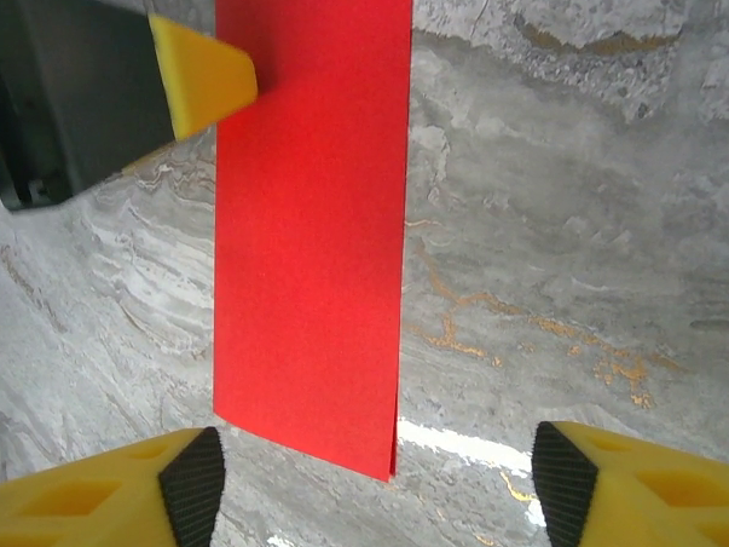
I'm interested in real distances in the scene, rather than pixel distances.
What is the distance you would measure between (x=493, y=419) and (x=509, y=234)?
0.055m

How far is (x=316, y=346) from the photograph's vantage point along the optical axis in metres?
0.180

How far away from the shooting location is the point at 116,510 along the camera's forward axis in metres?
0.063

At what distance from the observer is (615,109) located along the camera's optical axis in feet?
0.374

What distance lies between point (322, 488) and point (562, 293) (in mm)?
120

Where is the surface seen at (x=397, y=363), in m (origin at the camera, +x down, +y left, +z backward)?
(0.030, -0.011, -0.159)

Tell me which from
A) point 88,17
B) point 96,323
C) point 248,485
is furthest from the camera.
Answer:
point 96,323

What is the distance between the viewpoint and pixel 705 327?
107 mm

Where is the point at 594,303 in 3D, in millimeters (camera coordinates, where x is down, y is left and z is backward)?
(8, -60, -121)

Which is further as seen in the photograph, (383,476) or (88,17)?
(383,476)

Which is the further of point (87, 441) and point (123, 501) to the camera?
point (87, 441)

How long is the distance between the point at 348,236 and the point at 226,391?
99 mm

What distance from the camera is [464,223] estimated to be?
14.0 cm

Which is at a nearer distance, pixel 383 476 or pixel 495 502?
pixel 495 502

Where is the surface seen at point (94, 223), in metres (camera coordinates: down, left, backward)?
(-0.029, 0.156, -0.274)

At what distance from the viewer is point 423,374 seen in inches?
6.02

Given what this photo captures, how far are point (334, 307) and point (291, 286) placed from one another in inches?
0.87

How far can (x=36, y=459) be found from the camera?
1.172 feet

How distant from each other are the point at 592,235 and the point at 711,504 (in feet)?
0.232

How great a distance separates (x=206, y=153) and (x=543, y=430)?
0.589 feet

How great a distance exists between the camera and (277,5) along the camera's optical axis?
0.580 feet

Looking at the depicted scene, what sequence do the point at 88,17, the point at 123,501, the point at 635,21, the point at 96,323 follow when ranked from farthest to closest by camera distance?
the point at 96,323, the point at 88,17, the point at 635,21, the point at 123,501

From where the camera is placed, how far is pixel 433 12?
140mm
